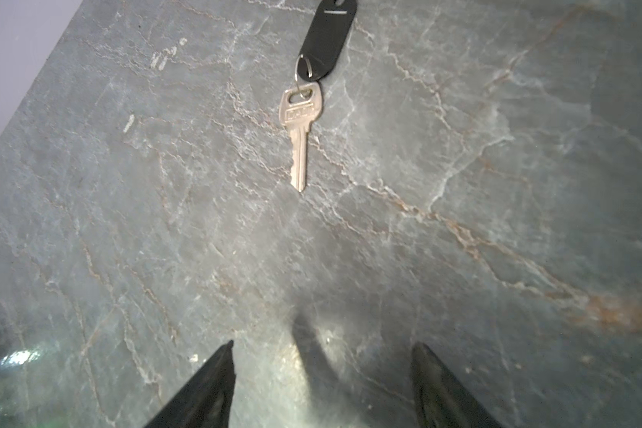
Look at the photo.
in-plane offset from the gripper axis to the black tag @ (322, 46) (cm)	0.2 to the right, then 9.9 up
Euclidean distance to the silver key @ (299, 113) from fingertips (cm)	10.7
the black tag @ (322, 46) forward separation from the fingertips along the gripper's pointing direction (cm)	9.6
